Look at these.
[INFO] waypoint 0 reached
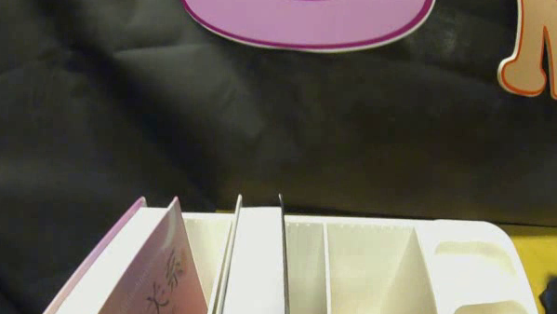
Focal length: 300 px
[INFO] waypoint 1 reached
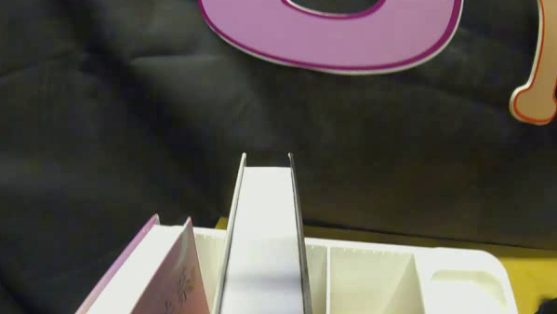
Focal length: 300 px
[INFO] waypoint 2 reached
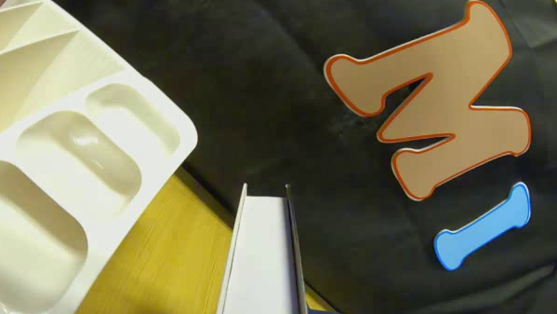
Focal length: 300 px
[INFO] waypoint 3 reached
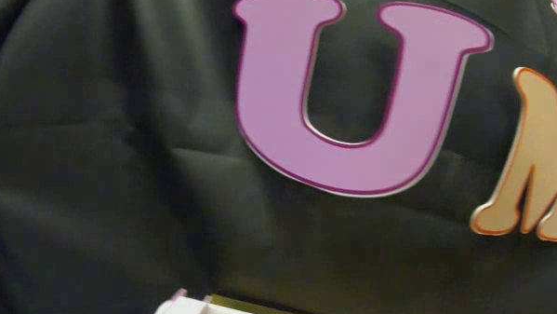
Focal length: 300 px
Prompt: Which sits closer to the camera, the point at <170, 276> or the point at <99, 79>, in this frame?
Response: Pretty sure it's the point at <99, 79>.

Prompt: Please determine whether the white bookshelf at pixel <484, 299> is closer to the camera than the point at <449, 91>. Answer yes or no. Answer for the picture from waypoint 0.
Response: Yes.

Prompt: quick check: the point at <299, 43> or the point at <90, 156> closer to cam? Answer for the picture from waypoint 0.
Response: Closer: the point at <299, 43>

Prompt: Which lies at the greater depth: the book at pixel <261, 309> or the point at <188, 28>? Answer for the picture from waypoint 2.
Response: I think the point at <188, 28>.

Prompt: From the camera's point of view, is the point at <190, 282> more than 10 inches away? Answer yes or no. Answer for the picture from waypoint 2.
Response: Yes.

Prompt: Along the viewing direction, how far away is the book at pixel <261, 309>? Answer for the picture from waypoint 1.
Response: 4 inches.

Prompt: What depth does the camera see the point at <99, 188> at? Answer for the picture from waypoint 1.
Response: Roughly 15 inches from the viewpoint.

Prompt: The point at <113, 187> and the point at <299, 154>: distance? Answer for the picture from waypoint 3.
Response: About 11 inches.

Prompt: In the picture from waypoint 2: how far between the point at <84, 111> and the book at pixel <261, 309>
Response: My estimate is 8 inches.

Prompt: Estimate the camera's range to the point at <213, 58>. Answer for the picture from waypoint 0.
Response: 13 inches.

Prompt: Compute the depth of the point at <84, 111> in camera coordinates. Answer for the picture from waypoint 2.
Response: It's 8 inches away.

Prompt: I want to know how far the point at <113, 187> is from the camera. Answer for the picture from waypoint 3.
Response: About 16 inches.

